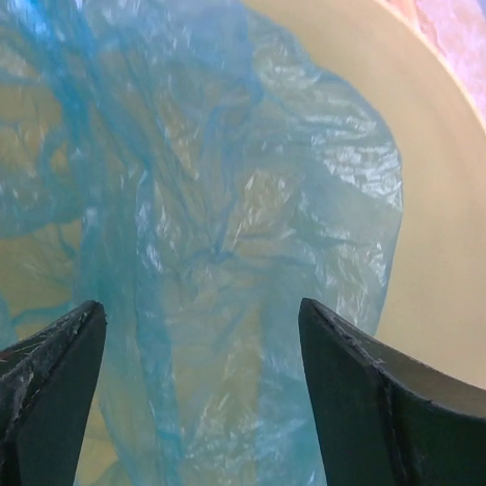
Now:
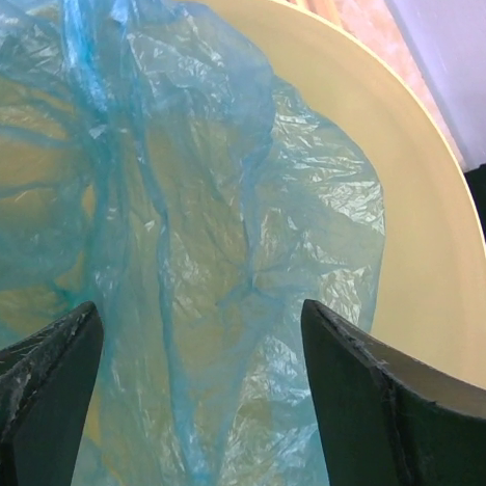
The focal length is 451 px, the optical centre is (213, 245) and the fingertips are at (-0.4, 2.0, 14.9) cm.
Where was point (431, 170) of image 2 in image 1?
[470, 159]
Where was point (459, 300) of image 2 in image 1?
out of view
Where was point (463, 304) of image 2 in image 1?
out of view
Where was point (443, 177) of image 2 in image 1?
[482, 168]
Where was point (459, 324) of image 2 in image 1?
out of view
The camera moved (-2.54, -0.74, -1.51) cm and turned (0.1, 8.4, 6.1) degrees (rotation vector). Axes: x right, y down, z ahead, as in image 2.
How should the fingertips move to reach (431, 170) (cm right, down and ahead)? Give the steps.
Match in image 1: (470, 159)
Lens distortion: small
With the camera's turn undone = (470, 159) rotated by (-0.1, -8.4, -6.1) degrees = (379, 144)
Disparity in x = 379 - 431 = -52 px
Pixels from centre = 379 - 213 = 166 px
Depth = (focal length * move right - pixels from centre * move ahead) / disparity = (451 * (-2.54) - 166 * (-1.51)) / (-52) = (-1145.54 - (-250.66)) / (-52) = -894.88 / (-52) = 17.2 cm
Right of the camera = (x - centre x) * depth / focal length = (431 - 213) * 17.2 / 451 = 8.3 cm
Down from the camera = (y - centre y) * depth / focal length = (170 - 245) * 17.2 / 451 = -2.9 cm
From the fingertips = (right, down, depth) - fingertips = (8.3, -2.9, 17.2) - (-0.4, 2.0, 14.9) = (8.7, -4.9, 2.3) cm
Between the fingers? no
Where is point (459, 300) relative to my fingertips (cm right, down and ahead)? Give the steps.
Match in image 1: out of view, so can't triangulate
Depth by eye: about 18.3 cm
Right of the camera = (x - centre x) * depth / focal length = (459 - 213) * 18.3 / 451 = 10.0 cm
Down from the camera = (y - centre y) * depth / focal length = (300 - 245) * 18.3 / 451 = 2.2 cm
From the fingertips = (right, down, depth) - fingertips = (10.0, 2.2, 18.3) - (-0.4, 2.0, 14.9) = (10.4, 0.2, 3.4) cm
Between the fingers? no
